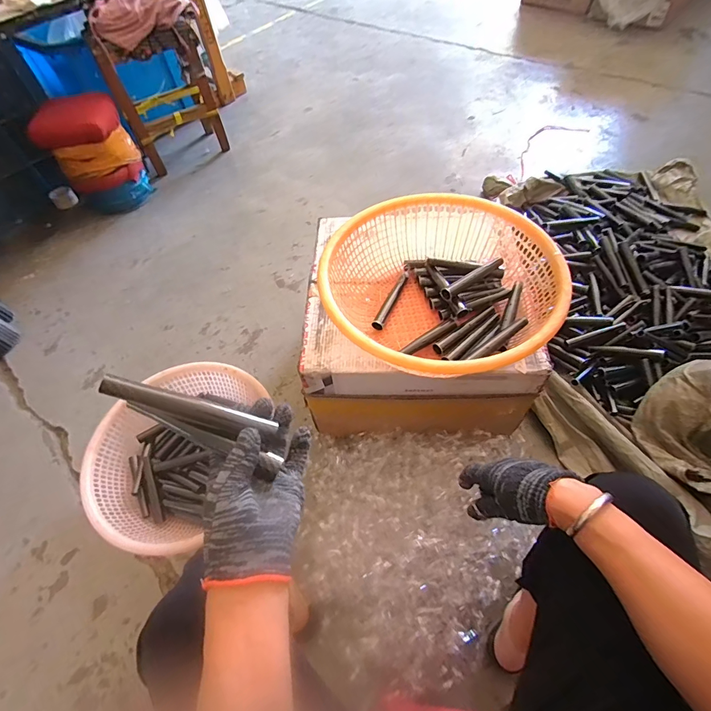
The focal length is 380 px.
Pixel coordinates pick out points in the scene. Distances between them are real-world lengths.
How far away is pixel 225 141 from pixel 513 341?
152.7 cm

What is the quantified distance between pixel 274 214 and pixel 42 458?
3.258 feet

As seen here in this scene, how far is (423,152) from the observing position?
1.507m

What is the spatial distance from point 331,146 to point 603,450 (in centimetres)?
148.8

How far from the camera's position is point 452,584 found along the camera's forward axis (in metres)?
0.674

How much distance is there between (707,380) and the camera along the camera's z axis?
785 millimetres

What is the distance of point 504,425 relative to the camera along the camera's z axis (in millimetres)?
878

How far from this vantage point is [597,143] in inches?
60.47

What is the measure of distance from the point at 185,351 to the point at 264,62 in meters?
1.893

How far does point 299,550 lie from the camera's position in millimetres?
794

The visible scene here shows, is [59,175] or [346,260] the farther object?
[59,175]

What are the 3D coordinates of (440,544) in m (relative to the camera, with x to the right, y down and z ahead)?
(0.149, 0.333, 0.678)

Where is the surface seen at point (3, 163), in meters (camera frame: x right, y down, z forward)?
(-1.210, -0.660, 1.321)

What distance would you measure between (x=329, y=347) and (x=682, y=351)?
33.17 inches

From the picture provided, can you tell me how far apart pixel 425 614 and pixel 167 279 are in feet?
3.847

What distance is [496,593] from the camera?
710 mm

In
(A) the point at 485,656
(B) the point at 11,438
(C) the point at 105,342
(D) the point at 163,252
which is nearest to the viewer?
(A) the point at 485,656

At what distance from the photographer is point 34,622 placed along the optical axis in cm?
76.1

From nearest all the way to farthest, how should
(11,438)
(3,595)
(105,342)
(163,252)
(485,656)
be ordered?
(485,656) → (3,595) → (11,438) → (105,342) → (163,252)

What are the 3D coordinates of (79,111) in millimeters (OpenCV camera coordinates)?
(-881, -779, 1227)

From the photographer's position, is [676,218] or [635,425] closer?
[635,425]

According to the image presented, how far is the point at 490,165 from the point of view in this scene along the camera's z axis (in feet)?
4.906

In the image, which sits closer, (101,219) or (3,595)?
(3,595)
